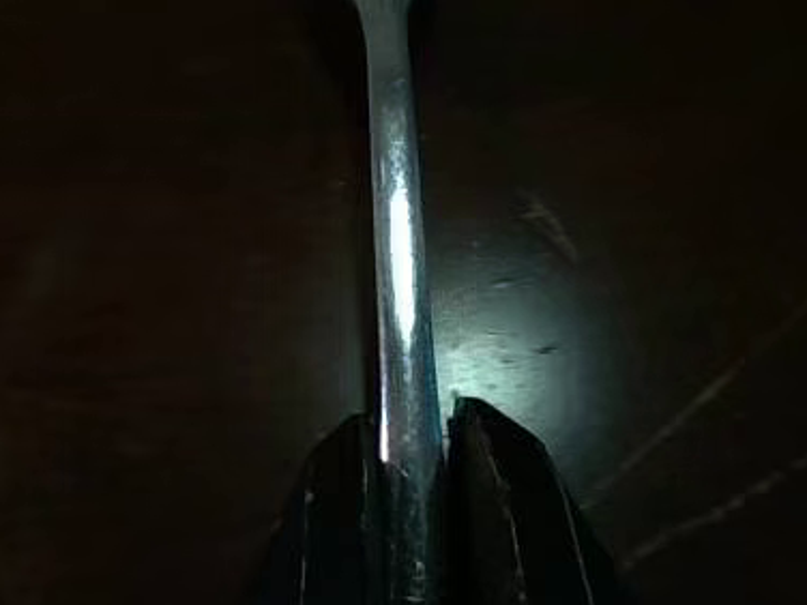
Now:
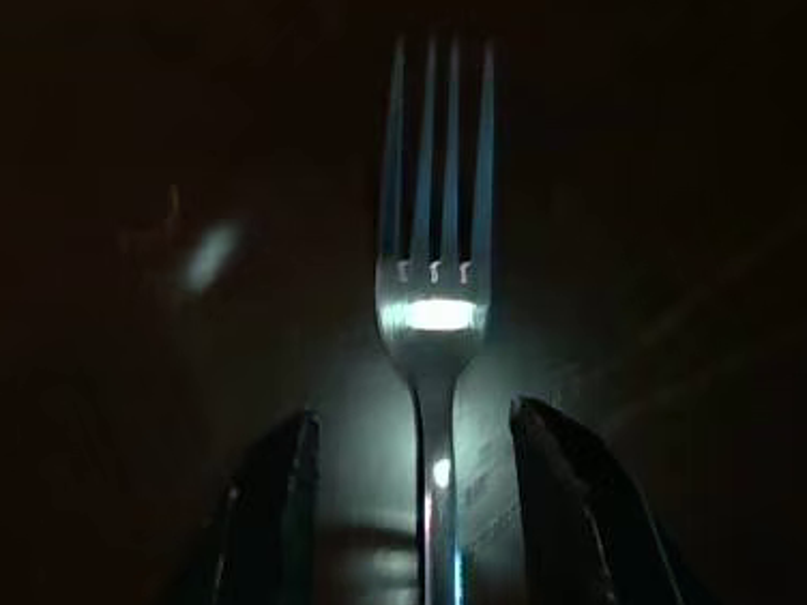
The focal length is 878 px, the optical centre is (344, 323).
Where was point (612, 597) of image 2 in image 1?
on the gripper
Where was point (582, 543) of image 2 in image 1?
on the gripper
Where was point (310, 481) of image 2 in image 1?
on the gripper
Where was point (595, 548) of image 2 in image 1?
on the gripper
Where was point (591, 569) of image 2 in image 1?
on the gripper
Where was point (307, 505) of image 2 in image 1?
on the gripper
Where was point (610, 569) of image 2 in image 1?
on the gripper
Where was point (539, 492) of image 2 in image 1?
on the gripper
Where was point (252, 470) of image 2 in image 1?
on the gripper
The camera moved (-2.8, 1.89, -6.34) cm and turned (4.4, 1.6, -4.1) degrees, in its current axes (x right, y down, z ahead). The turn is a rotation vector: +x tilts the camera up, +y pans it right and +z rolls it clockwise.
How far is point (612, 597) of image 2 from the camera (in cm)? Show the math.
Match in image 1: it moves with the camera, so can't triangulate
Depth by eye ≈ 7.3 cm
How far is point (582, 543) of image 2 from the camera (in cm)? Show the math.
Match in image 1: it moves with the camera, so can't triangulate
Depth by eye ≈ 8.1 cm
